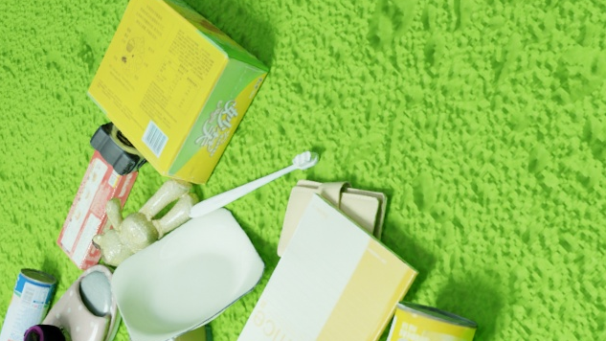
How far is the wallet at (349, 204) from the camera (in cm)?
87.1
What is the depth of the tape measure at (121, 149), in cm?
109.8
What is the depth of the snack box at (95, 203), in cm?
116.4
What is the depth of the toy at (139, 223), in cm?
106.2
